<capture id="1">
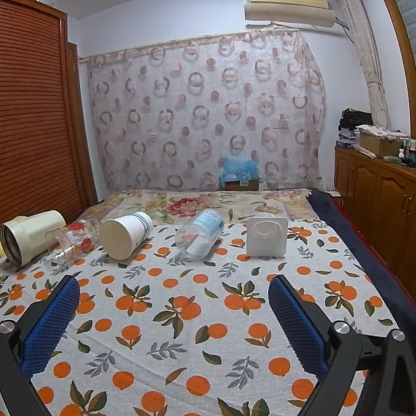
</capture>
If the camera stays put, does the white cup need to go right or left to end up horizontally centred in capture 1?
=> Right.
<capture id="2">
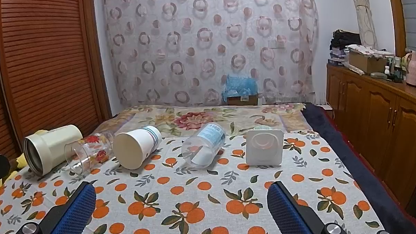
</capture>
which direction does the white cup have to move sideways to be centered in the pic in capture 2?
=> Right.
